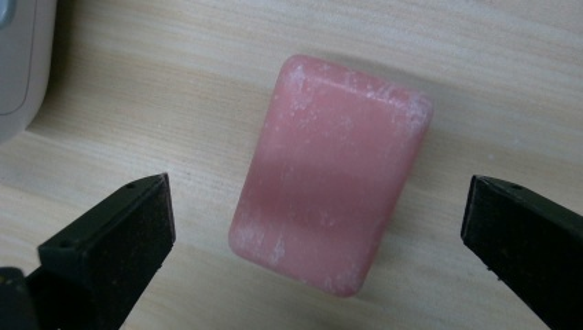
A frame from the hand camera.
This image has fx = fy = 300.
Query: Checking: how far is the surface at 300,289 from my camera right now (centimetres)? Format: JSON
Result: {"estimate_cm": 13.6}
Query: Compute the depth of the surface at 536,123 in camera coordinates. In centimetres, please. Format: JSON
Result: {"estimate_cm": 11.2}
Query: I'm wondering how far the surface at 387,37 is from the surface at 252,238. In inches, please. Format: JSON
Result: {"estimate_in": 3.7}
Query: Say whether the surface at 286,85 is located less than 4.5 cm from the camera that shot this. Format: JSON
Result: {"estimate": false}
